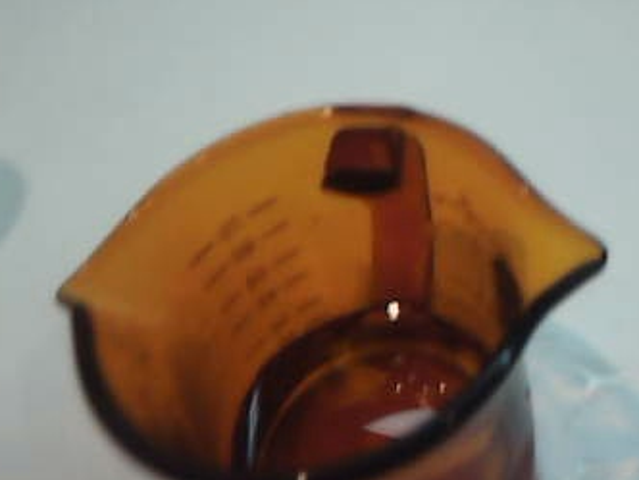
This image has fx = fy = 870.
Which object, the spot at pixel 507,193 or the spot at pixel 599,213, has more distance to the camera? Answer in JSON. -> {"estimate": "spot at pixel 599,213"}
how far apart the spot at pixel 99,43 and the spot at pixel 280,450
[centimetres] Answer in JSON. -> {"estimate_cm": 16.2}
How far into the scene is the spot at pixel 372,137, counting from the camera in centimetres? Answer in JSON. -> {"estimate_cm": 13.1}
